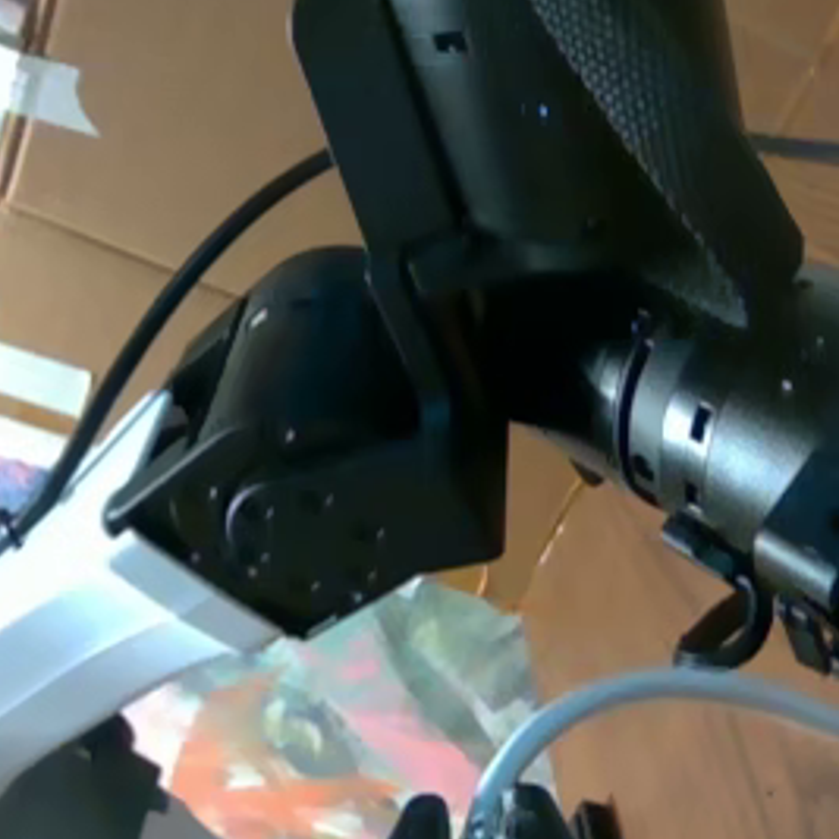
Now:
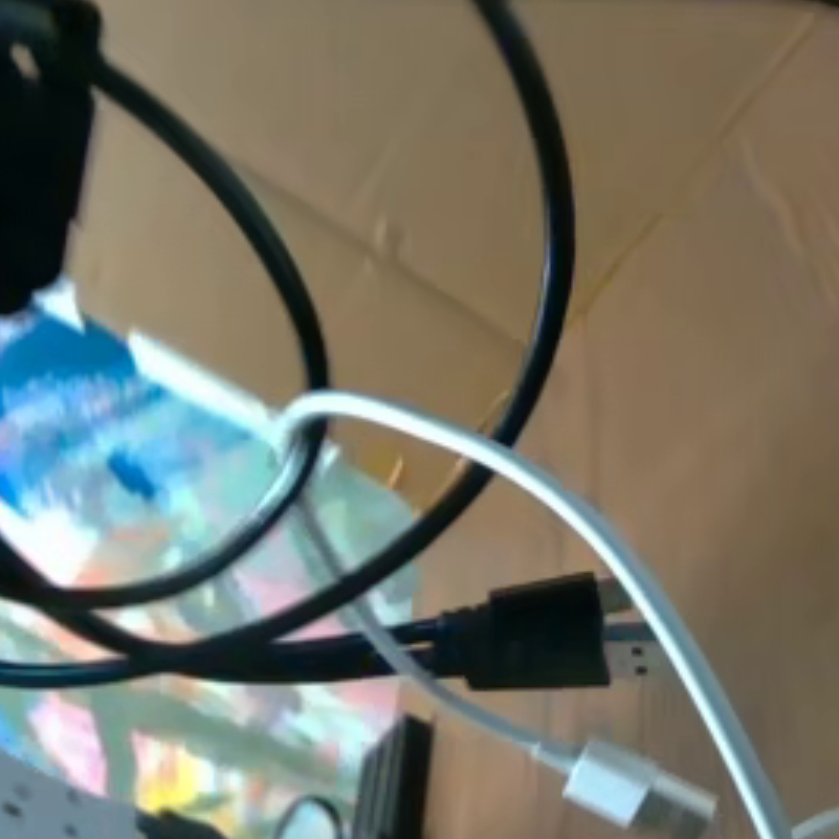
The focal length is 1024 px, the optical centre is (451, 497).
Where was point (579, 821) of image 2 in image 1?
out of view
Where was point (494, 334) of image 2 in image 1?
hidden
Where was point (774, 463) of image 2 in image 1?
out of view
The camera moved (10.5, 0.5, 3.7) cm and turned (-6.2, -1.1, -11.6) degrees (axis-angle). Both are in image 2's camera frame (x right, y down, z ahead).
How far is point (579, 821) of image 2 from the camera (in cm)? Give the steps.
Match in image 1: out of view, so can't triangulate
Estimated depth ≈ 49.0 cm
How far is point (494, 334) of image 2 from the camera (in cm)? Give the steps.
Match in image 1: hidden, so can't triangulate
Estimated depth ≈ 94.8 cm
